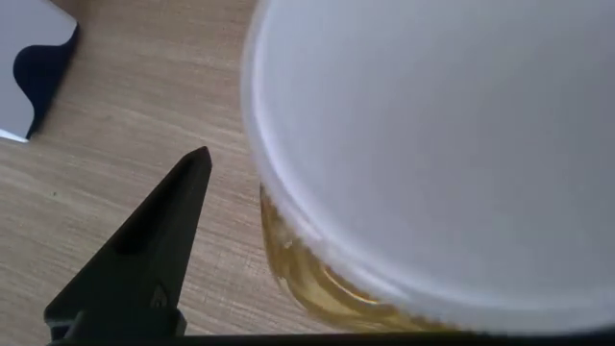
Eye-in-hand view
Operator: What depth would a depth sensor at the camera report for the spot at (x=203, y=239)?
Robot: 20.6 centimeters
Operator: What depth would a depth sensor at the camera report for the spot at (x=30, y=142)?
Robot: 25.1 centimeters
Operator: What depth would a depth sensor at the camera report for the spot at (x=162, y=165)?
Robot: 22.4 centimeters
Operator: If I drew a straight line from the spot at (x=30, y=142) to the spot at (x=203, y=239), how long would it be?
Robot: 17.5 centimeters
